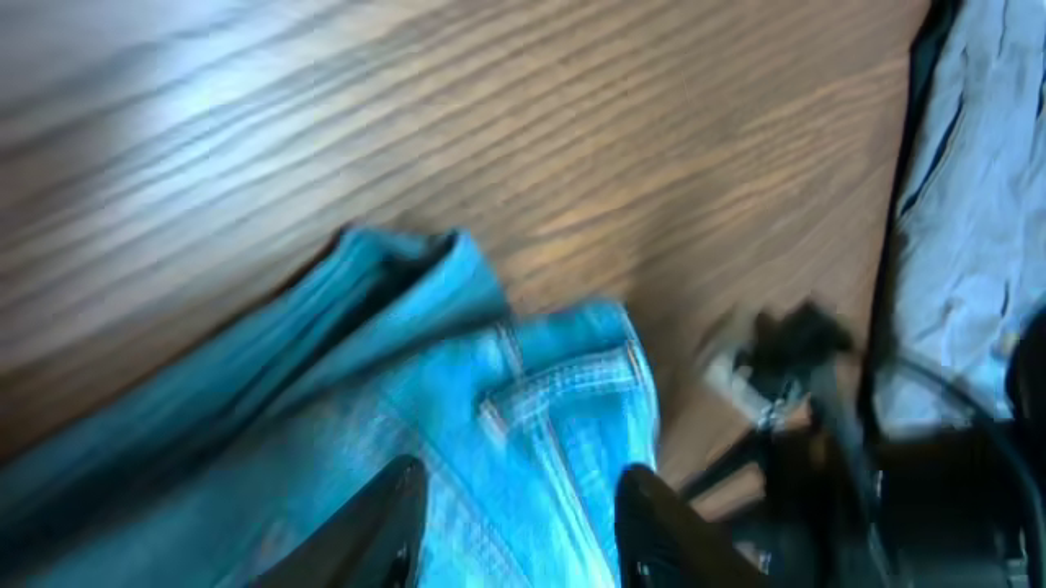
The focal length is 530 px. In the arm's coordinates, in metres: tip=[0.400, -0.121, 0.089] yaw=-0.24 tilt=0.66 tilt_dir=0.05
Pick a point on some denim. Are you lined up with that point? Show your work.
Denim: pixel (386, 366)
Spot straight below the gripper: (351, 339)
Offset right in the picture ≈ 0.007 m
Offset up in the picture ≈ -0.009 m
Picture right, in the arm's axes = (cos(yaw), sin(yaw)) = (cos(-0.24), sin(-0.24)) = (0.971, -0.238)
Picture up, in the arm's axes = (-sin(yaw), cos(yaw)) = (0.238, 0.971)
Move = offset right * picture right + offset up * picture up = 0.007 * (0.971, -0.238) + (-0.009) * (0.238, 0.971) = (0.005, -0.010) m
New position = tip + move = (0.400, -0.121) + (0.005, -0.010) = (0.405, -0.131) m
Distance to move = sqrt(0.005^2 + (-0.010)^2) = 0.011 m
Lined up (within 0.02 m)? 0.011 < 0.02, so yes
